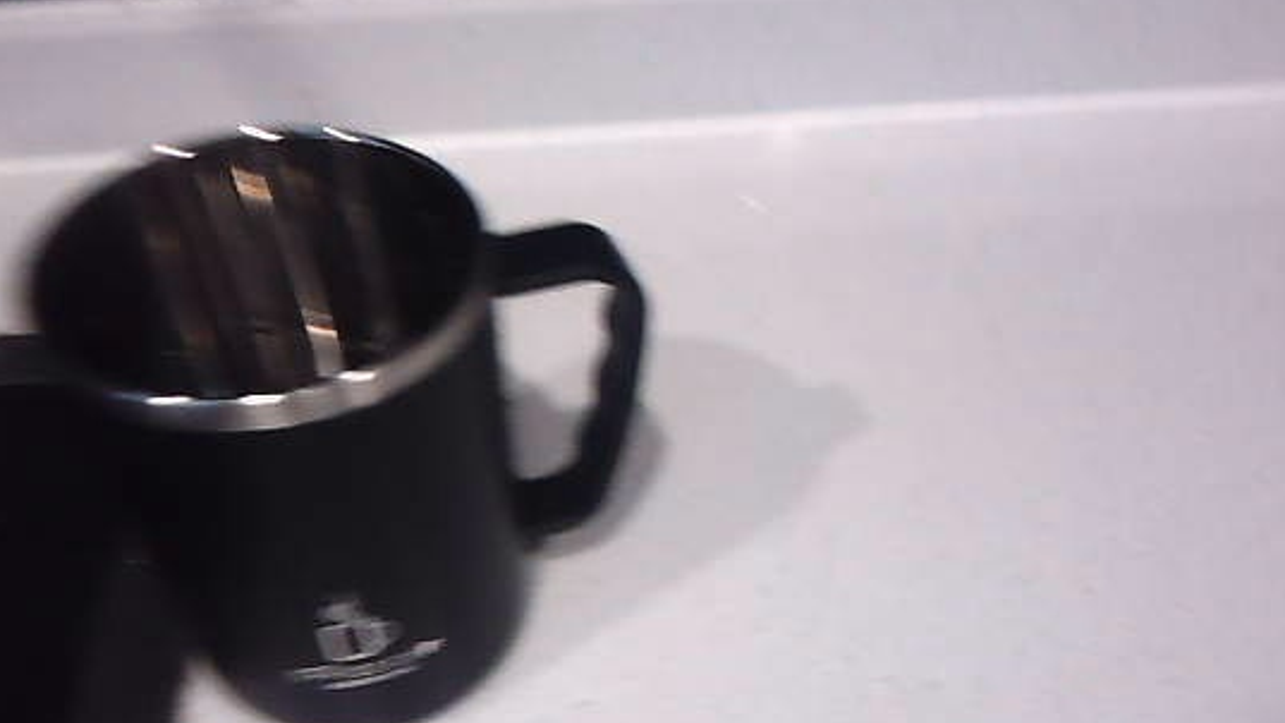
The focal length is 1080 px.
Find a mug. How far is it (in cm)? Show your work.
Location: (266, 300)
Edge pixels: (247, 127), (506, 639)
Size in pixels = √((506 - 247)² + (639 - 127)²) = 574 px
Physical size ≈ 12.6 cm
Depth = focal length · physical size / size in pixels = 1080 · 12.6 / 574 = 23.7 cm
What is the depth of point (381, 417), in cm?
18.6
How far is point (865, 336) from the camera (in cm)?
34.9
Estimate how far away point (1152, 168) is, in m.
0.41
